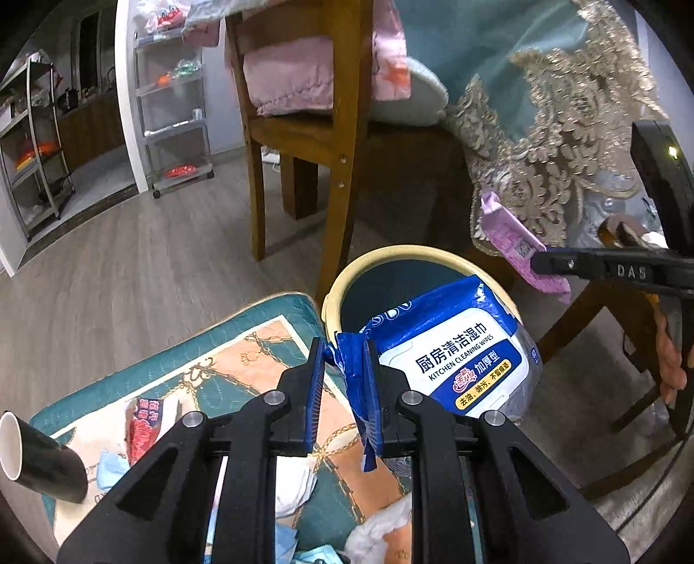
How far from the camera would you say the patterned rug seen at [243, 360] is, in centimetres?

Around 28.1 centimetres.

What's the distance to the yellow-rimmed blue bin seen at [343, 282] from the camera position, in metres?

Around 0.335 metres.

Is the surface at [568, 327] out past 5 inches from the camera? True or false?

True.

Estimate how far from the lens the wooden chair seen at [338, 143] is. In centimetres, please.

Around 33.3 centimetres.

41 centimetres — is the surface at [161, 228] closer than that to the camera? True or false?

False.

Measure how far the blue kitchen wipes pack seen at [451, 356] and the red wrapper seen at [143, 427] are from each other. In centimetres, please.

Around 29.8 centimetres.

